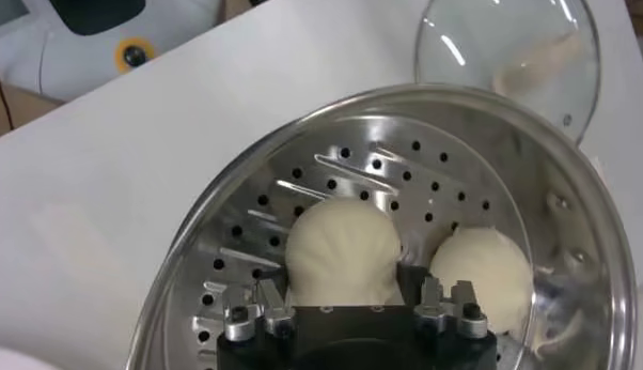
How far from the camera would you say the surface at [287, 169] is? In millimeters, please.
227
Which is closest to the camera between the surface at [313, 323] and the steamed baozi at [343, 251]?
surface at [313, 323]
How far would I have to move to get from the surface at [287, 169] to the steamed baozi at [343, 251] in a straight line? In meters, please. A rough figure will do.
0.06
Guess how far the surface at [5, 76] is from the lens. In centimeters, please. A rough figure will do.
76
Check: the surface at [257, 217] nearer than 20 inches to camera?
yes
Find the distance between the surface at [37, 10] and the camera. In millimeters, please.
746
